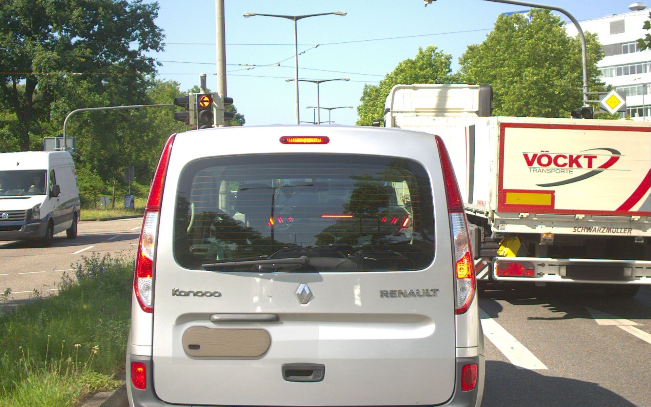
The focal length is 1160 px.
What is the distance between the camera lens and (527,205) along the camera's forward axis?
40.6ft

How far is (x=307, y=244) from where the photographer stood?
6.04 meters

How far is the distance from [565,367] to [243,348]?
15.7 ft

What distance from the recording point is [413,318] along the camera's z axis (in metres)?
5.35

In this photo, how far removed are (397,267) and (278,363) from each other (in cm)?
73

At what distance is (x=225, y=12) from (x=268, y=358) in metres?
18.9

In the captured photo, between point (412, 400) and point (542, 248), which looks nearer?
point (412, 400)

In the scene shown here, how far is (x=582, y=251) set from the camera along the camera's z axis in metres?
16.1

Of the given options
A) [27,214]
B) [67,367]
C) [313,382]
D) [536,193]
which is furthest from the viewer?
[27,214]

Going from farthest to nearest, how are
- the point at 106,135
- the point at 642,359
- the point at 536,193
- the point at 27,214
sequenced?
the point at 106,135 → the point at 27,214 → the point at 536,193 → the point at 642,359

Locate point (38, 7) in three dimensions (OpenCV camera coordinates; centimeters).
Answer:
(-1655, -1104, 6739)

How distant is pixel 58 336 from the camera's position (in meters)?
8.54

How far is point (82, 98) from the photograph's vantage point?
67.5m

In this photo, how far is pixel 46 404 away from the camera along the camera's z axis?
6.55 m

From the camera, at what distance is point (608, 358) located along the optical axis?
10332 mm

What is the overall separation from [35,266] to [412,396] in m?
19.4

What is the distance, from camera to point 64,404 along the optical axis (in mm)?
6601

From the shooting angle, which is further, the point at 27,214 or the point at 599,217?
the point at 27,214

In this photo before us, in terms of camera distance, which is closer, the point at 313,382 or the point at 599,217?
the point at 313,382

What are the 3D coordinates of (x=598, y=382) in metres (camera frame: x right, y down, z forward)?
(2.16, 1.42, 9.11)

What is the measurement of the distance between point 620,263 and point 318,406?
1086cm

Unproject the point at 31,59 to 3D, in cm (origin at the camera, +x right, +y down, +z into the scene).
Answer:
(-1737, -826, 6909)

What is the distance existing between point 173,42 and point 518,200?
2535 inches
